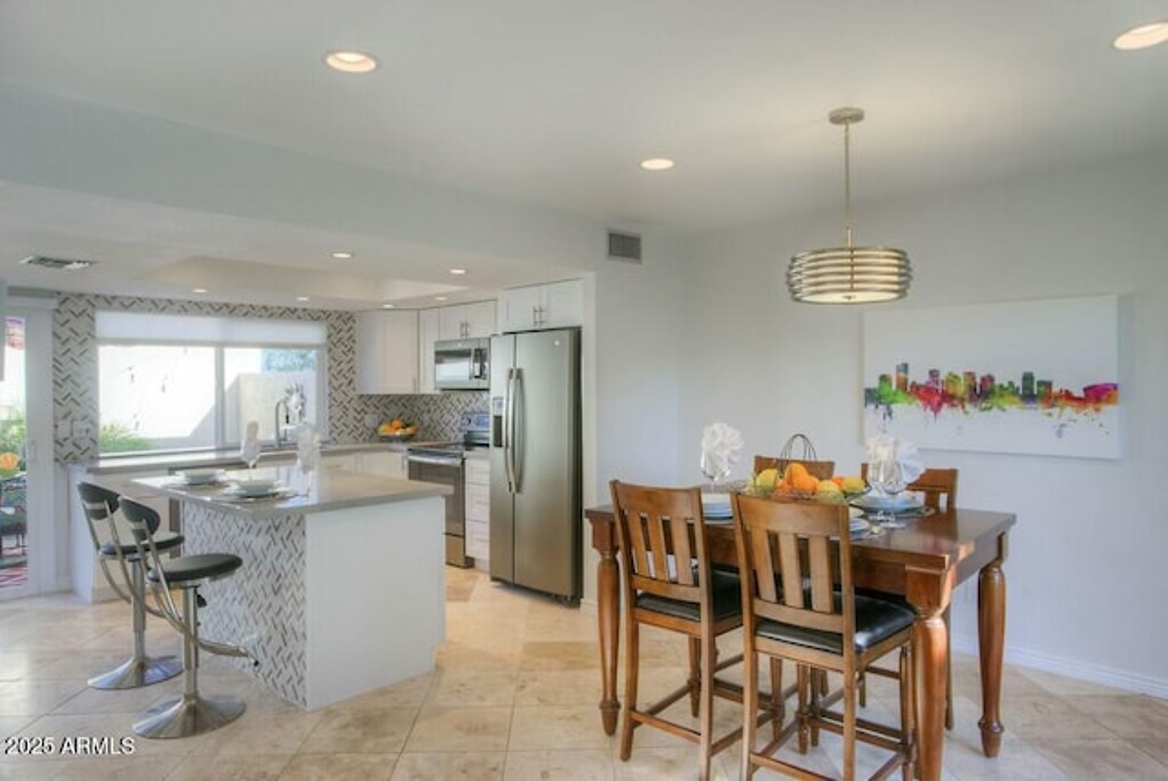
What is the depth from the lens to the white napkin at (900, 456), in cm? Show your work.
Edges: (866, 462), (923, 462)
Real size parallel to the image plane ≈ 22.0 cm
Size in the image = 923 - 866 = 57 px
Focal length ≈ 730 px
Distance = focal length × real size / size in the image = 730 × 22.0 / 57 = 281.8 cm
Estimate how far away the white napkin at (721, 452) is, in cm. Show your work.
Edges: (721, 421), (721, 482)
Real size parallel to the image plane ≈ 25.1 cm
Size in the image = 482 - 421 = 61 px
Distance = focal length × real size / size in the image = 730 × 25.1 / 61 = 300.4 cm
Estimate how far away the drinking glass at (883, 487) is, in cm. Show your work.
Edges: (884, 459), (888, 527)
Real size parallel to the image plane ≈ 26.4 cm
Size in the image = √((888 - 884)² + (527 - 459)²) = 68 px
Distance = focal length × real size / size in the image = 730 × 26.4 / 68 = 283.4 cm
